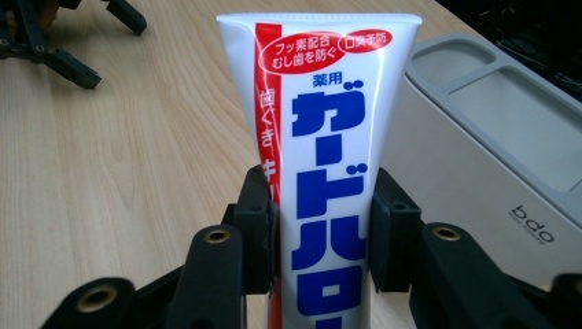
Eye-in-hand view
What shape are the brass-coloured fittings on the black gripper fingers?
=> The brass-coloured fittings are round rings.
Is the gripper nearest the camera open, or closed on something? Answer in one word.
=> Closed
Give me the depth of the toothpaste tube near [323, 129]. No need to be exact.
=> 8 centimeters
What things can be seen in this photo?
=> Toothpaste tube, black gripper fingers, pale bdo container, wooden table
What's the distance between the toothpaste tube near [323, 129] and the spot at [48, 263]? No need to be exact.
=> 23 centimeters
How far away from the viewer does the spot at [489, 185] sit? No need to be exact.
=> 15 centimeters
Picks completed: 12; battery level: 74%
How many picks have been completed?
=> 12 picks
